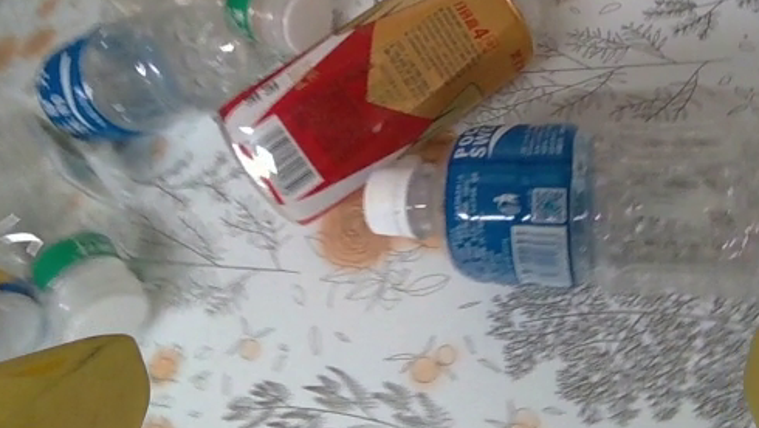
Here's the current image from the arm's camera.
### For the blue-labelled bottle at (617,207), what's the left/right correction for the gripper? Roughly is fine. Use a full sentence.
The off-center distance of the blue-labelled bottle at (617,207) from the gripper centerline is 7 centimeters right.

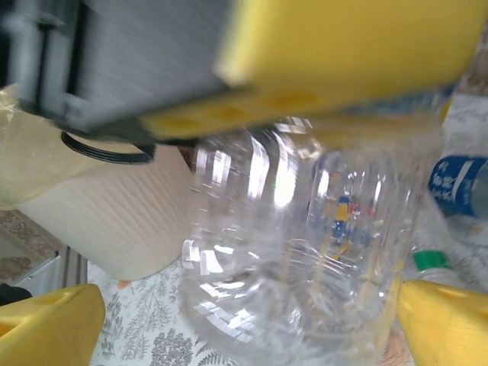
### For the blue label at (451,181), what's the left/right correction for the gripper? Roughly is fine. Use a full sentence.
The off-center distance of the blue label at (451,181) from the gripper centerline is 22 centimeters right.

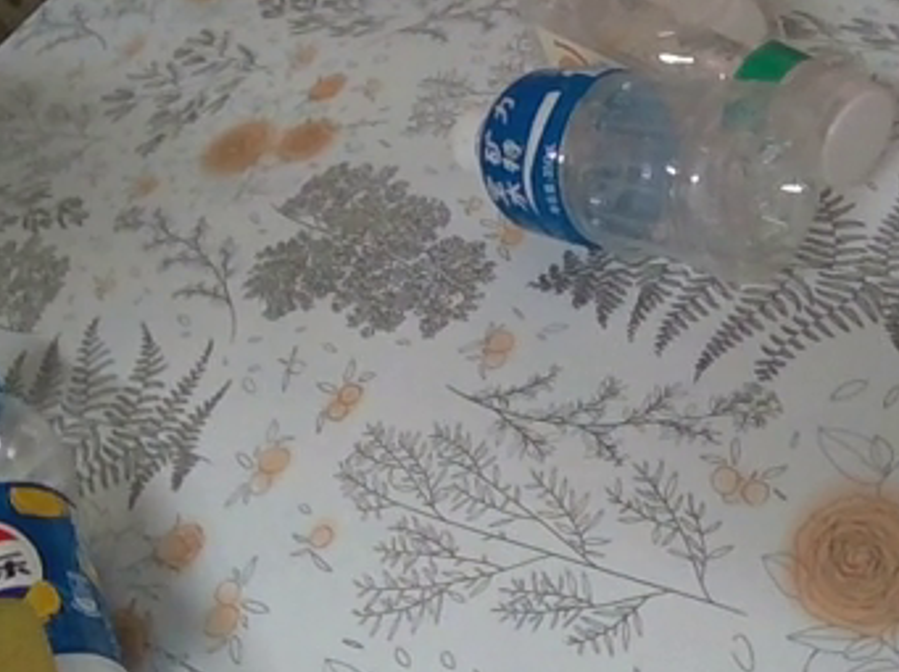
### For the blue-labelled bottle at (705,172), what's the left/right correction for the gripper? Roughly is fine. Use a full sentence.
The off-center distance of the blue-labelled bottle at (705,172) from the gripper centerline is 5 centimeters right.

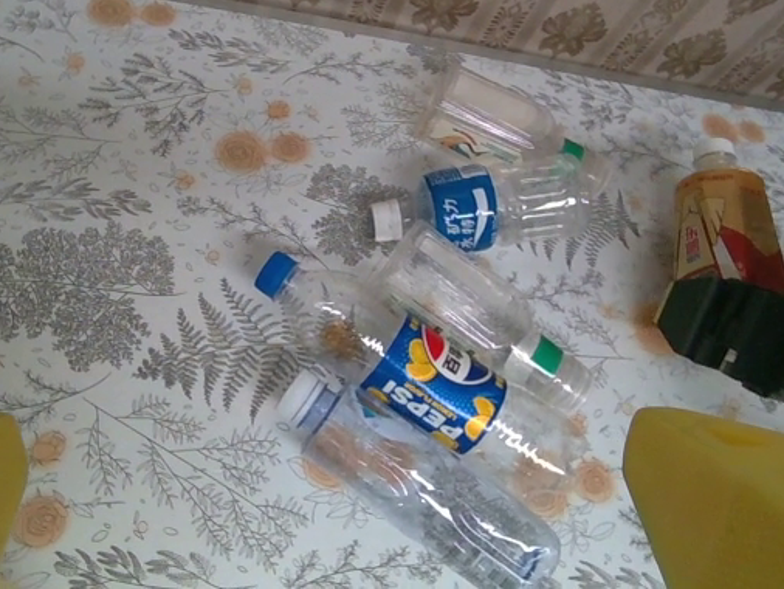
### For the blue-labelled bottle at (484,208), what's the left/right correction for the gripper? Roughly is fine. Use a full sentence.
The off-center distance of the blue-labelled bottle at (484,208) from the gripper centerline is 12 centimeters right.

